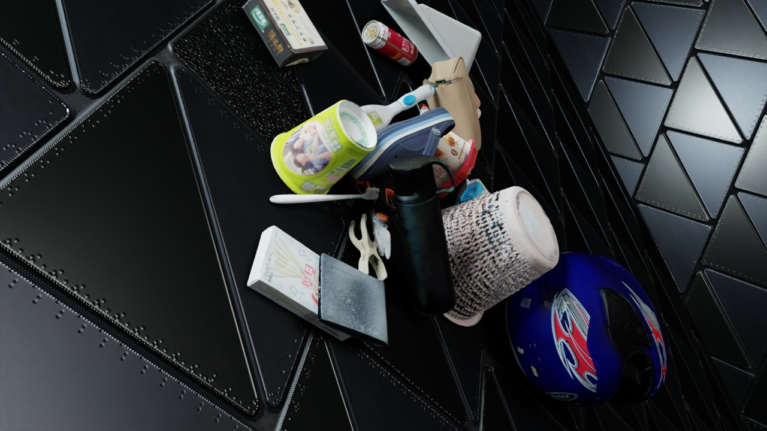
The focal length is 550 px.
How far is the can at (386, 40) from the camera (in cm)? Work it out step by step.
Endpoints: (363, 27), (415, 59)
Real size ≈ 13.3 cm
Apparent size = √((415 − 363)² + (59 − 27)²) = 61 px
Depth = focal length × real size / apparent size = 550 × 13.3 / 61 = 119.9 cm
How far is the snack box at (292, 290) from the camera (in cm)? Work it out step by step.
Endpoints: (248, 276), (350, 336)
Real size ≈ 15.1 cm
Apparent size = √((350 − 248)² + (336 − 276)²) = 118 px
Depth = focal length × real size / apparent size = 550 × 15.1 / 118 = 70.4 cm
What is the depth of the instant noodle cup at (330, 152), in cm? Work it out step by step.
Endpoints: (278, 176), (373, 123)
Real size ≈ 15.3 cm
Apparent size = √((373 − 278)² + (176 − 123)²) = 109 px
Depth = focal length × real size / apparent size = 550 × 15.3 / 109 = 77.2 cm
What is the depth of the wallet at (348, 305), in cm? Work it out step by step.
Endpoints: (321, 254), (385, 345)
Real size ≈ 14.5 cm
Apparent size = √((385 − 321)² + (345 − 254)²) = 111 px
Depth = focal length × real size / apparent size = 550 × 14.5 / 111 = 71.8 cm
